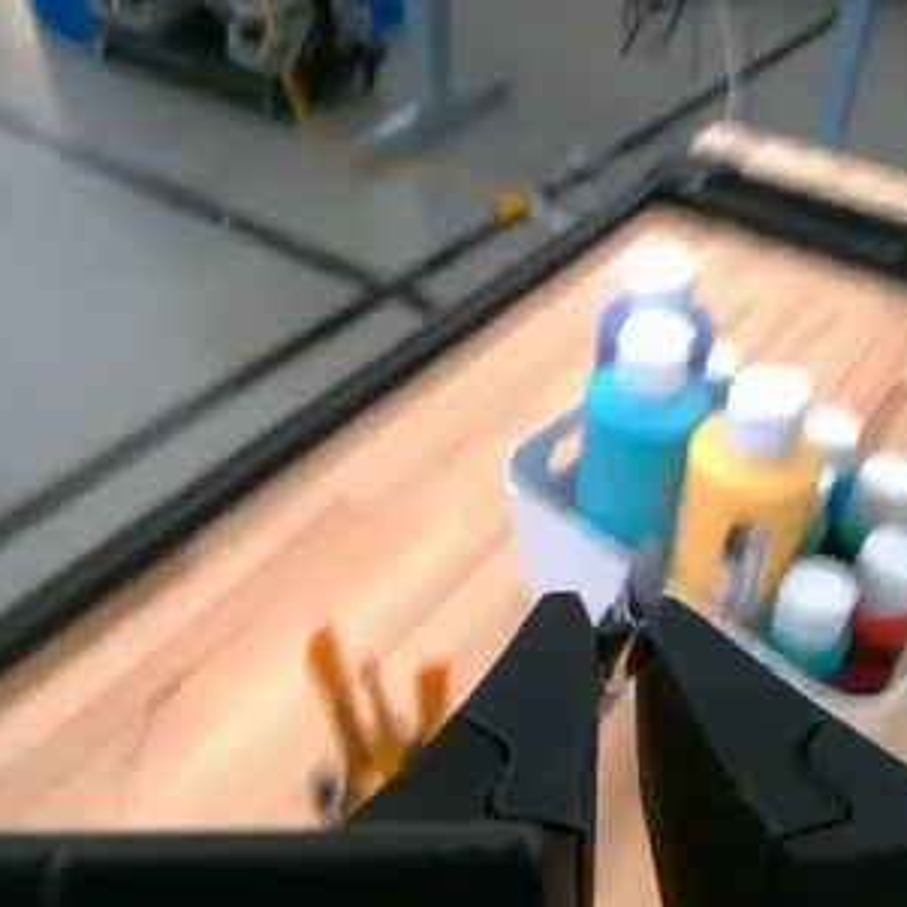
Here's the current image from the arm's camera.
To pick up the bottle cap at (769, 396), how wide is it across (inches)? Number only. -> 1
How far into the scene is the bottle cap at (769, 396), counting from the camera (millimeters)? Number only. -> 341
